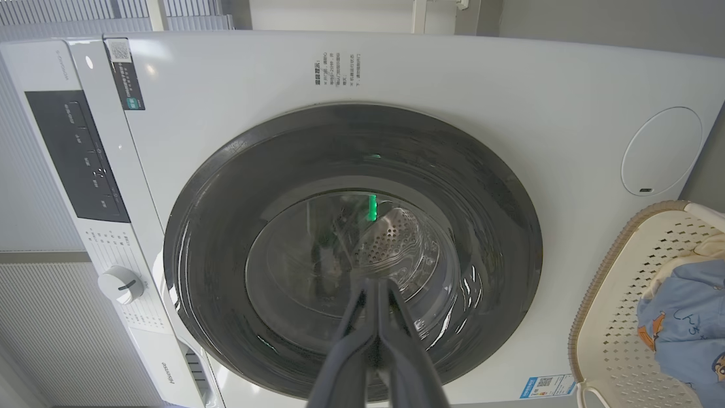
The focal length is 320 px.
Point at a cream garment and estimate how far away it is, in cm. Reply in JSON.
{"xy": [718, 247], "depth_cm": 33.1}
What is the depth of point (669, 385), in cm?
40.1
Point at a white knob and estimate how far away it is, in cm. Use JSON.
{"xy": [119, 283], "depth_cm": 40.2}
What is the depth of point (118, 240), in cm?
38.7
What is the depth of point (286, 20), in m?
0.98
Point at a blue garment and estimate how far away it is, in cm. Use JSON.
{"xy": [712, 319], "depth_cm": 29.1}
